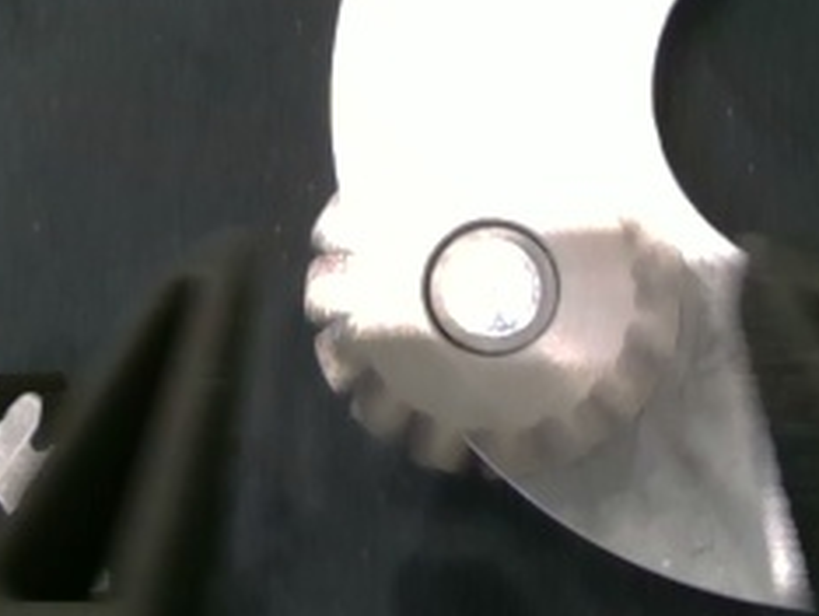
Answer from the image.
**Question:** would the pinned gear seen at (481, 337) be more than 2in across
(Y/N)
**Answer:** N

